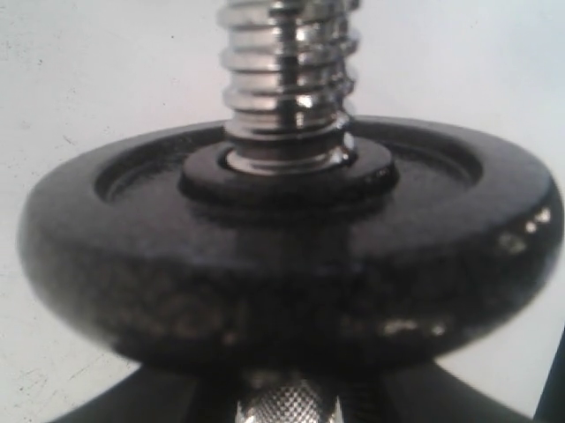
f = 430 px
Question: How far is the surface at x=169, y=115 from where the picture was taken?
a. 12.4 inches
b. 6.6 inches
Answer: b

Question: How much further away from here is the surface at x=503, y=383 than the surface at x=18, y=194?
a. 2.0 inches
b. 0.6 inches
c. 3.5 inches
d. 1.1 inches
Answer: c

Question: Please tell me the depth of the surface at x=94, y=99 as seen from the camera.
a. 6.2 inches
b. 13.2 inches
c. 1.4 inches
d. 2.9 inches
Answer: a

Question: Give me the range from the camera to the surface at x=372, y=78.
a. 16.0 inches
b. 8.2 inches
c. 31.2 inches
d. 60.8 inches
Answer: b

